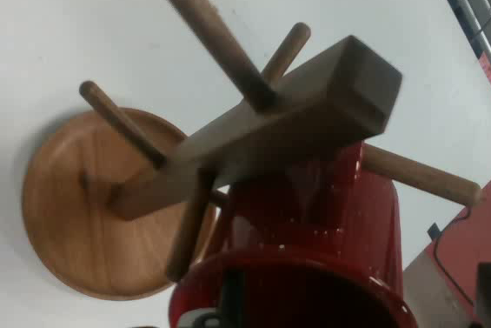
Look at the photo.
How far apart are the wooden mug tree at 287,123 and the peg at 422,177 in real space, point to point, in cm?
Looks like 5.7cm.
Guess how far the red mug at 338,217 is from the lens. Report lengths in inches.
The camera is 8.0in from the red mug at 338,217.
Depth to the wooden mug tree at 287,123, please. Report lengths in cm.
Roughly 16.7cm.
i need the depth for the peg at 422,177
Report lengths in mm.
Roughly 190mm.
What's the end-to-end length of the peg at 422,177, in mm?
My estimate is 43mm.
